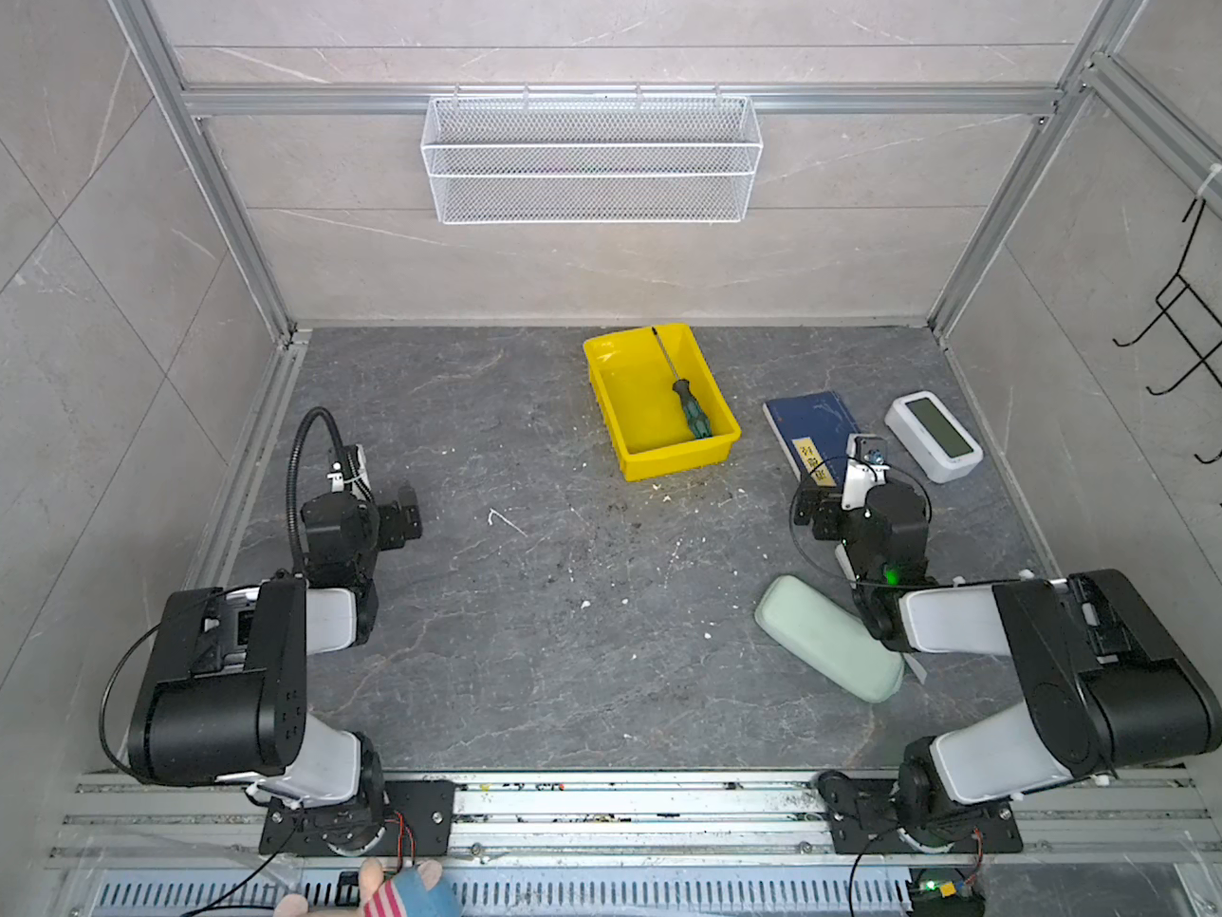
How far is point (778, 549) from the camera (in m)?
0.962
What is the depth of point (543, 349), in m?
1.202
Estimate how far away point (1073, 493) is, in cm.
97.0
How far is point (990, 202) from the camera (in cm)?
109.0
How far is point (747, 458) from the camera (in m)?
1.055
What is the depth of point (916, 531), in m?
0.708
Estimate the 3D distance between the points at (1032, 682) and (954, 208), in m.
0.830
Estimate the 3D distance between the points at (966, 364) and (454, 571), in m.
0.951
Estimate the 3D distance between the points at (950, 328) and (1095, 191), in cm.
37.5
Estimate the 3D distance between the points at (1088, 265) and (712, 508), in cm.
60.5
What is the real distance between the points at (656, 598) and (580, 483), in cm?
20.5
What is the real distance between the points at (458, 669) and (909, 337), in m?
0.941
